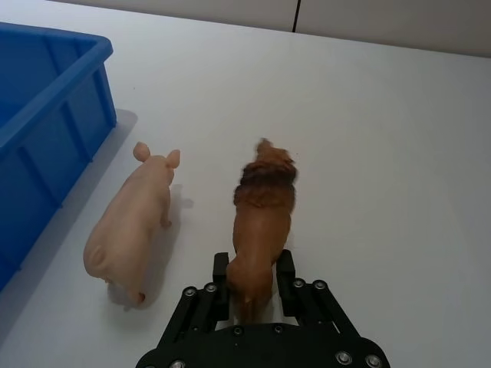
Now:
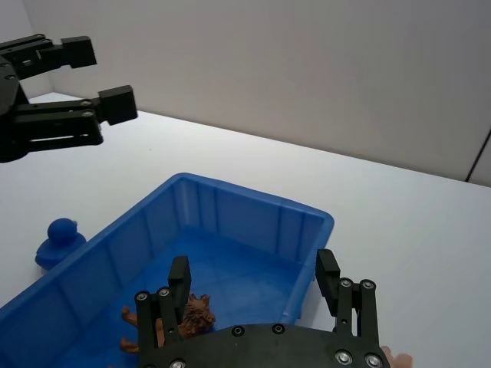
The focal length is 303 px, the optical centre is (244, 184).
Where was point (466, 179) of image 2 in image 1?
[293, 30]
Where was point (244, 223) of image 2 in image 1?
[16, 74]
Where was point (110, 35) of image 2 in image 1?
out of view
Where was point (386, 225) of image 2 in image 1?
[206, 73]
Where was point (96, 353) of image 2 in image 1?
out of view
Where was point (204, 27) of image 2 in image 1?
out of view
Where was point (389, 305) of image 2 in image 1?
[195, 136]
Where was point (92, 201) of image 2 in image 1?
out of view
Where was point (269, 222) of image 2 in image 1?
[43, 65]
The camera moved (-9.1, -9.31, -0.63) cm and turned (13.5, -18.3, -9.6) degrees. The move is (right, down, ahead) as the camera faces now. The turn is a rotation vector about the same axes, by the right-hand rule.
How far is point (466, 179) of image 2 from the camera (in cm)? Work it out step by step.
Match in image 1: (293, 30)
Lens distortion: small
Without the rotation = (293, 30) rotated by (-13.5, 18.3, 9.6) degrees = (413, 118)
Shift in y = 118 - 179 = -61 px
Pixels from centre = 118 - 184 = -66 px
Depth = (focal length * move down - pixels from centre * move ahead) / shift = (303 * (-9.31) - (-66) * (-0.63)) / (-61) = (-2820.93 - 41.58) / (-61) = -2862.51 / (-61) = 46.9 cm
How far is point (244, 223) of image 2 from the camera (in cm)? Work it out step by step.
Match in image 1: (16, 74)
Lens distortion: small
Without the rotation = (16, 74) rotated by (-13.5, 18.3, 9.6) degrees = (161, 138)
Shift in y = 138 - 223 = -85 px
Pixels from centre = 138 - 184 = -46 px
Depth = (focal length * move down - pixels from centre * move ahead) / shift = (303 * (-9.31) - (-46) * (-0.63)) / (-85) = (-2820.93 - 28.98) / (-85) = -2849.91 / (-85) = 33.5 cm
